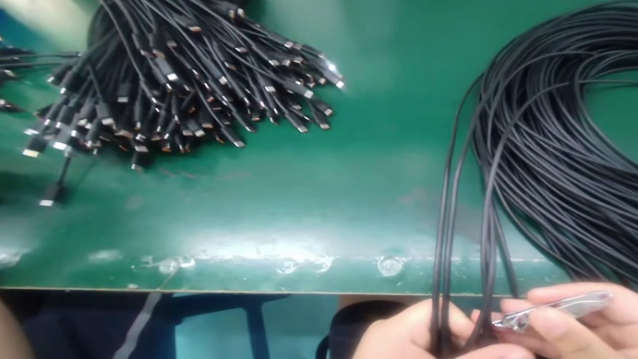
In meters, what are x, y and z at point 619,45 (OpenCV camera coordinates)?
(0.286, -0.177, 0.241)

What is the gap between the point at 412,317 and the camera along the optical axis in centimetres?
13.6

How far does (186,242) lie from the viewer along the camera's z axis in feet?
0.947

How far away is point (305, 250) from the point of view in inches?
9.63

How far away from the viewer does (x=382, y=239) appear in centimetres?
22.5

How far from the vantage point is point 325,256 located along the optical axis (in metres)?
0.234

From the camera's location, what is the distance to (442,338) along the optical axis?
13.0 cm

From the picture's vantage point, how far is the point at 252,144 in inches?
13.41

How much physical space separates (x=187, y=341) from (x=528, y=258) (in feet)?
4.133

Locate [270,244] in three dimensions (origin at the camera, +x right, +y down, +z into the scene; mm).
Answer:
(-39, 73, 258)

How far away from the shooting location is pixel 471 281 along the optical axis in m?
0.178

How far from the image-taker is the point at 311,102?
334 millimetres

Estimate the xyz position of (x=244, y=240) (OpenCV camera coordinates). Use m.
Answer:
(-0.061, 0.071, 0.270)

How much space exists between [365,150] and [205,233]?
0.572 ft

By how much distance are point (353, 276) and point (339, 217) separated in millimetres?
68

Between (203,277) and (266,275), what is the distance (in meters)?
0.052
